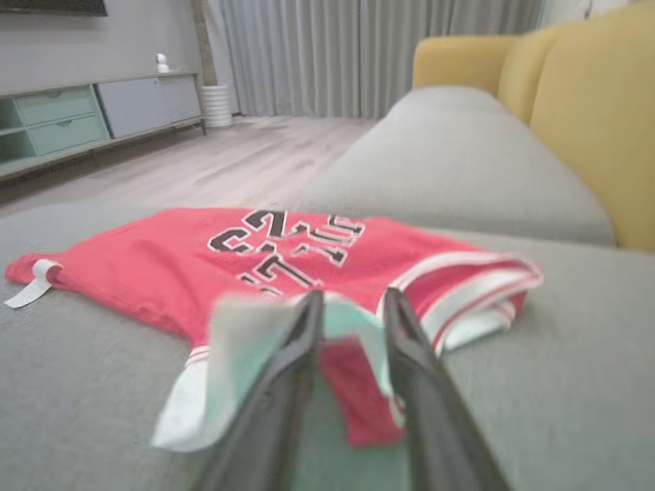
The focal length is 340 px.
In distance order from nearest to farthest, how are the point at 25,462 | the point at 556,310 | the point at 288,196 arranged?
the point at 25,462
the point at 556,310
the point at 288,196

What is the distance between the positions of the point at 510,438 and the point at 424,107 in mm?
1459

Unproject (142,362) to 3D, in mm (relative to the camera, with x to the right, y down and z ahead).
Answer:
(-125, 79, 228)

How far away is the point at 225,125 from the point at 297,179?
6.141 feet

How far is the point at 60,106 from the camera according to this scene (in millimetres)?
1914

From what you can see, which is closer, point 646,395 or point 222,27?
point 646,395

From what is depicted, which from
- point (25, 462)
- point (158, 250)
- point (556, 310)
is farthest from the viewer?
point (158, 250)

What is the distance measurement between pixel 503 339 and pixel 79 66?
9.668ft

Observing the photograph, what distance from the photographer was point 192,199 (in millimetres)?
1634

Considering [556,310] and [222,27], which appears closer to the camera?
[556,310]

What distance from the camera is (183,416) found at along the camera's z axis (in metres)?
0.172

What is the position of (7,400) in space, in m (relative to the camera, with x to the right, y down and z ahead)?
(-0.205, 0.099, 0.212)

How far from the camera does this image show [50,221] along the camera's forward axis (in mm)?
496

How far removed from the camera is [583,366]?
0.199 m

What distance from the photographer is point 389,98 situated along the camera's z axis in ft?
11.197

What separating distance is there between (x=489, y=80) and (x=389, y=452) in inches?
106.54

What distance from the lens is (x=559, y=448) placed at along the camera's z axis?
157 mm

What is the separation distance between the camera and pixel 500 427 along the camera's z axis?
0.555ft

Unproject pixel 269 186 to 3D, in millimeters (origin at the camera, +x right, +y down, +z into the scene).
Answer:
(-292, -294, 1752)

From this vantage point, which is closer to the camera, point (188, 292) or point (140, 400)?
point (140, 400)

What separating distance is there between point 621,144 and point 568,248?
37.7 cm

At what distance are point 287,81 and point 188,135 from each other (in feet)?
4.147

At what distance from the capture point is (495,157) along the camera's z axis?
2.282ft
